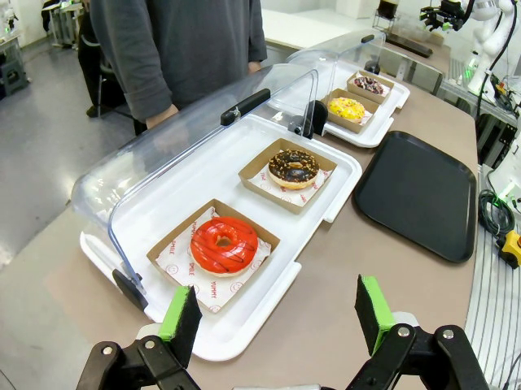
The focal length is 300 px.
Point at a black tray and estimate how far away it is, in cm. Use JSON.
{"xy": [417, 192], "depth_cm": 56.2}
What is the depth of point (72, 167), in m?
1.713
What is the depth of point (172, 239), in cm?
42.4
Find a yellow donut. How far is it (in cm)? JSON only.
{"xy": [347, 109], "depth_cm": 69.2}
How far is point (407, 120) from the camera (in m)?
0.764
